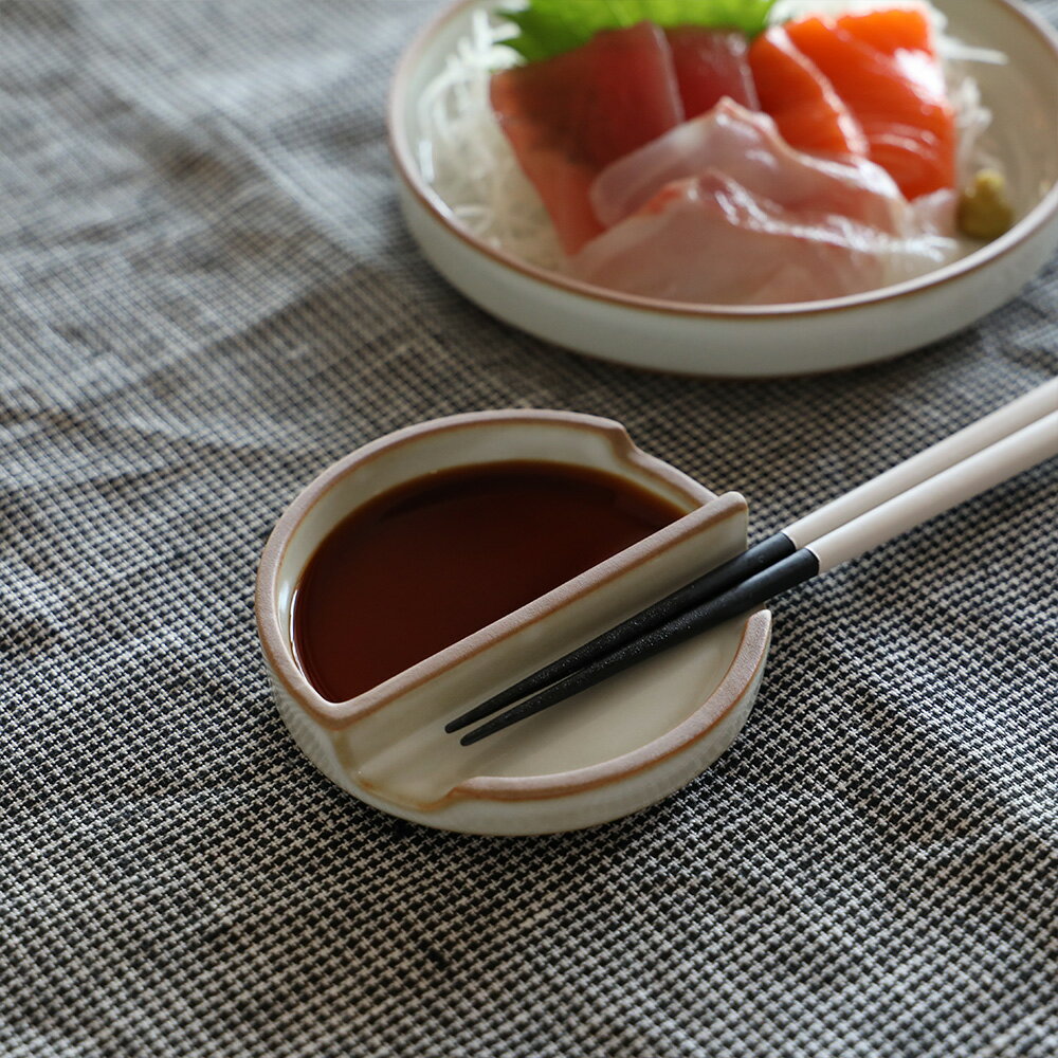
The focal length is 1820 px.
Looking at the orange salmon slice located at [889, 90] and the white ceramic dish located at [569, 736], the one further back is the orange salmon slice.
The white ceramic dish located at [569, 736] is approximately 9.2 cm in width.
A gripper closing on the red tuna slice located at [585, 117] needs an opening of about 3.5 cm.
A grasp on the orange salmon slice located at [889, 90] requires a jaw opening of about 2.5 cm.
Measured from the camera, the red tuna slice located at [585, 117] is 43.7 cm away.
